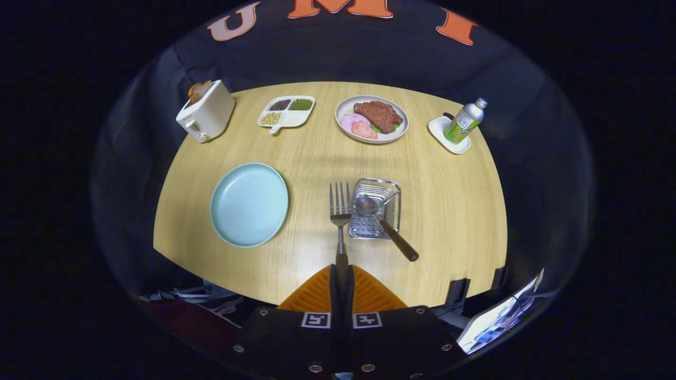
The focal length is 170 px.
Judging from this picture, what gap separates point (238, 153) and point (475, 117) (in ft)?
1.995

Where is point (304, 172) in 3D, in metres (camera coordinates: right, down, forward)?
(-0.085, -0.063, 0.375)

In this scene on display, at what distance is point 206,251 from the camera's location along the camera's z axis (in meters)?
0.308

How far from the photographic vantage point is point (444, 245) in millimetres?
319

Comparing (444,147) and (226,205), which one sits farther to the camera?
(444,147)

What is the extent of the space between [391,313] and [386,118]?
1.479 ft

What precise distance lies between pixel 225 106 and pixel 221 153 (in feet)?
0.675

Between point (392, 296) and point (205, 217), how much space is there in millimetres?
456

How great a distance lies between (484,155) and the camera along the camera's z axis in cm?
39.2

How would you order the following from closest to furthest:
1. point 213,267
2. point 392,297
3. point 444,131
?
1. point 392,297
2. point 213,267
3. point 444,131

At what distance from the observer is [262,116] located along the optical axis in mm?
418

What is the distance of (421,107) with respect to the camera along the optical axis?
0.451 m

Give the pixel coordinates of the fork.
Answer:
(340,211)

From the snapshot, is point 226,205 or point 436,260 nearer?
point 436,260

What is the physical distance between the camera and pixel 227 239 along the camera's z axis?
0.987ft

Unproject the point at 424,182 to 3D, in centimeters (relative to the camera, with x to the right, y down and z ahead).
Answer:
(18.7, -3.8, 36.5)

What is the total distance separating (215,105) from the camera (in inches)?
13.36

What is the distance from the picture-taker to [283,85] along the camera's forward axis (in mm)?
501
